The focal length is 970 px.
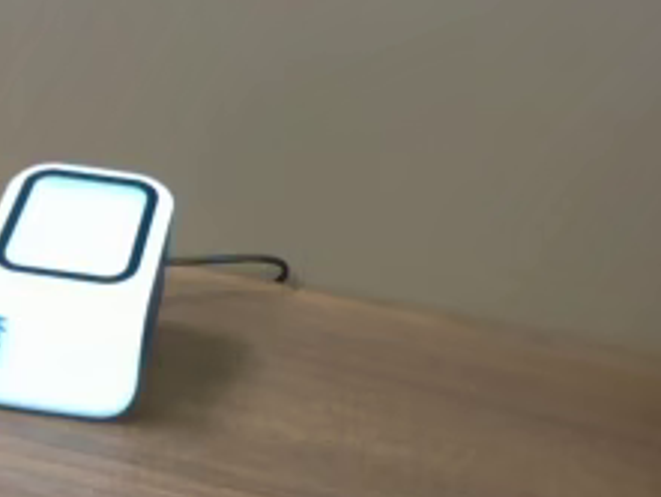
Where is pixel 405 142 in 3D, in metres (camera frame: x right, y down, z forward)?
(0.045, -0.064, 0.602)

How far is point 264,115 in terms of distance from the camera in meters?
0.609

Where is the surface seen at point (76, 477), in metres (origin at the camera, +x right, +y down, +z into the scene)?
(-0.113, 0.101, 0.419)

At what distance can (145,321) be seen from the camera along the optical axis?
1.483 feet

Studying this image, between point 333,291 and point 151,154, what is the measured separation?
14.9 centimetres

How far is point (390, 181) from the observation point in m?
0.612

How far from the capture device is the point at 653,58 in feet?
1.845

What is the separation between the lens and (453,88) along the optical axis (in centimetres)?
58.5

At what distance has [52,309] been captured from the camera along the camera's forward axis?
0.447m

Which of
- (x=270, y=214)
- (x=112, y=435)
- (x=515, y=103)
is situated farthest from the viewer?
(x=270, y=214)

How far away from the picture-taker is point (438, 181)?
60.7 cm

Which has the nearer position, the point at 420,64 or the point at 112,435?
the point at 112,435

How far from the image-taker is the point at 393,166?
1.997 ft

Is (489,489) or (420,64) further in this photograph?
(420,64)

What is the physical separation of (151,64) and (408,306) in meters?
0.225

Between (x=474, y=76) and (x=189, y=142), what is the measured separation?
7.16 inches

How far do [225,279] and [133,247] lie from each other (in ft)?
0.524

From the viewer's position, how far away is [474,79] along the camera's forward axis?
0.581m

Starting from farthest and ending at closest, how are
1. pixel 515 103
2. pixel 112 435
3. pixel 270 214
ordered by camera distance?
pixel 270 214 → pixel 515 103 → pixel 112 435

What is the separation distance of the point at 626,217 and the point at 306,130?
201mm

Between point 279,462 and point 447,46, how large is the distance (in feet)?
0.876

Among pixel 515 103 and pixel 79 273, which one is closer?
pixel 79 273

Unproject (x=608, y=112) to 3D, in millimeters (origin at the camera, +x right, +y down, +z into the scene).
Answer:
(160, -78, 577)
